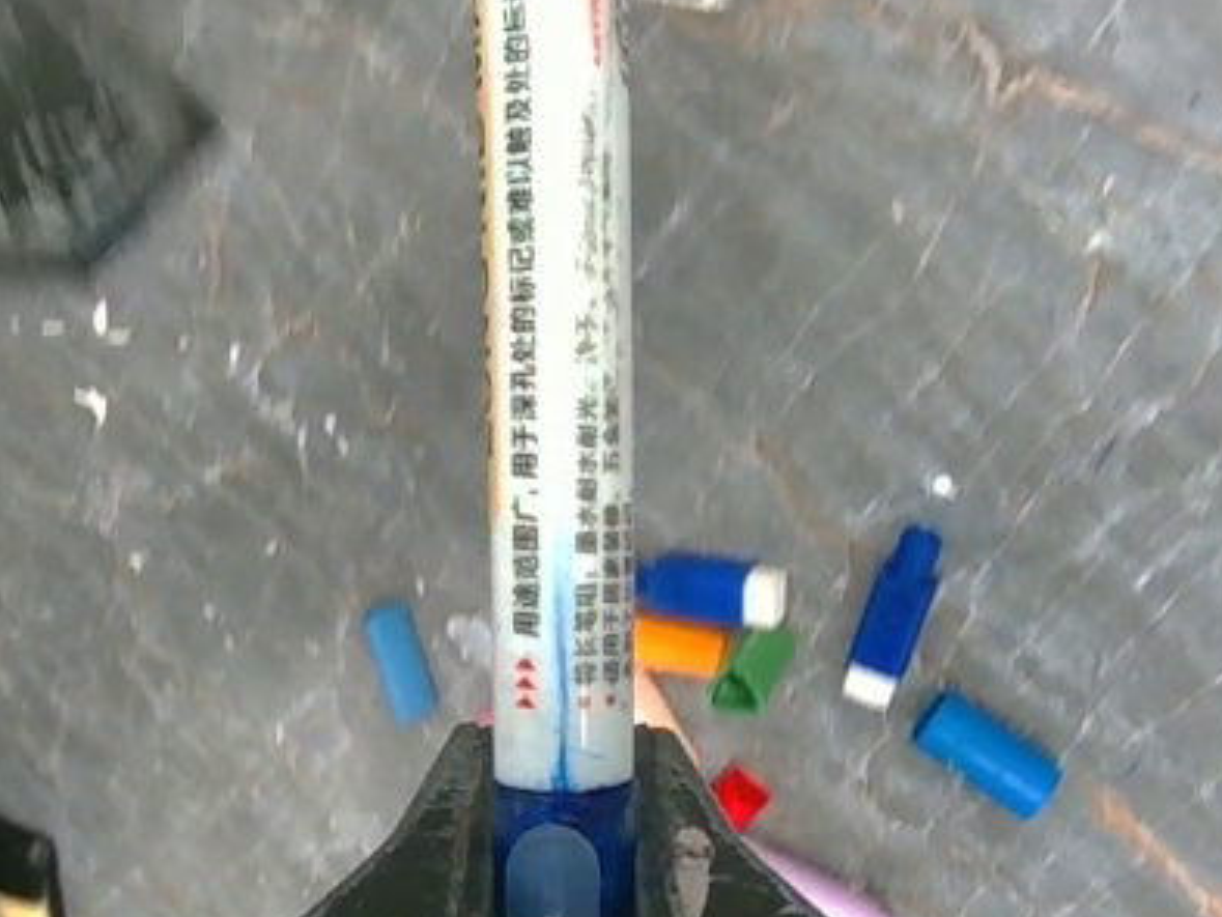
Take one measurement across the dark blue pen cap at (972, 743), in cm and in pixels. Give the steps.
Real span ≈ 3.1 cm
Edge pixels: (927, 713), (1048, 795)
Apparent span = √((1048 - 927)² + (795 - 713)²) = 146 px
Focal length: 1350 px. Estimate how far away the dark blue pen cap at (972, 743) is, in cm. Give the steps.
Distance from the camera = focal length · real span / apparent span = 1350 · 3.1 / 146 = 28.7 cm
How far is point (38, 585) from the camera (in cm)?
40.3
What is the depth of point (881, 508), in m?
0.29
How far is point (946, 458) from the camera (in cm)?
28.6
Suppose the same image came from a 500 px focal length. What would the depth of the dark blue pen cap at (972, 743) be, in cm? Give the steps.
Distance from the camera = focal length · real span / apparent span = 500 · 3.1 / 146 = 10.6 cm
